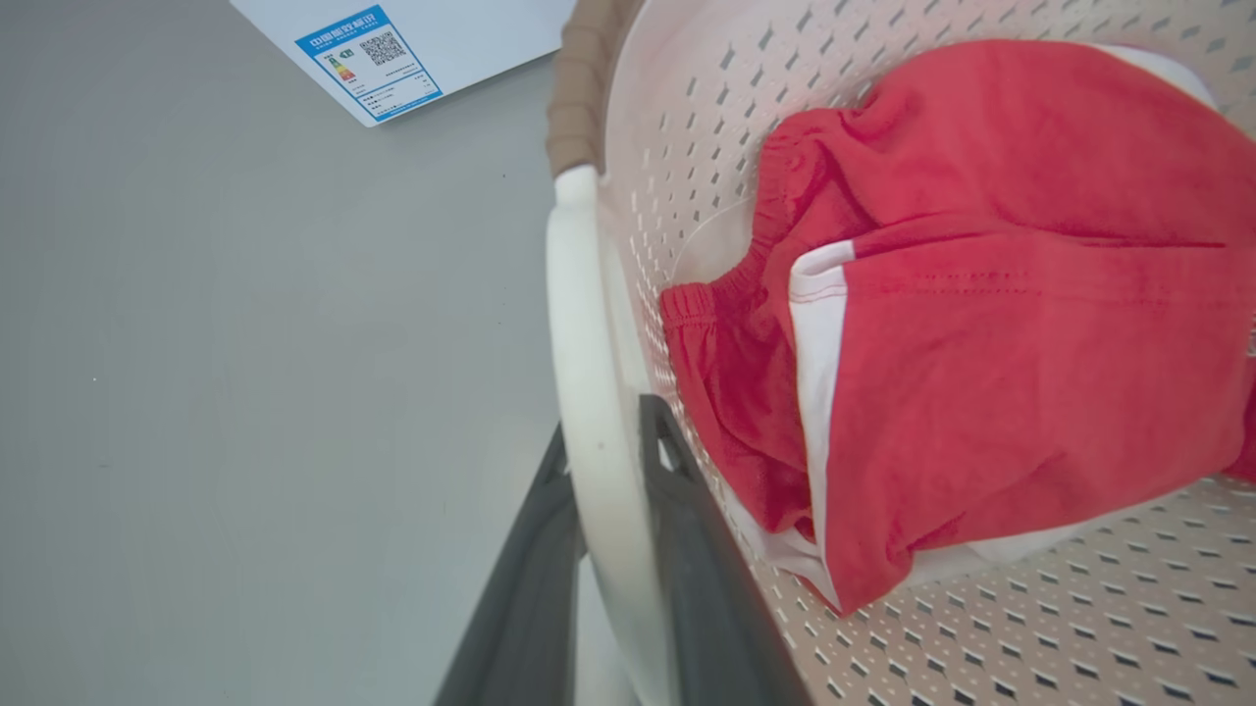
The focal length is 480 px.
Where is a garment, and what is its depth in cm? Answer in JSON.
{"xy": [1031, 271], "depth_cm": 13.9}
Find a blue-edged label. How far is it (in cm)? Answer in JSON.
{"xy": [359, 50], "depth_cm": 36.4}
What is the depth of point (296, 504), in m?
0.448
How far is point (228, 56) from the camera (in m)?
0.496
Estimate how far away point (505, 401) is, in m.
0.443
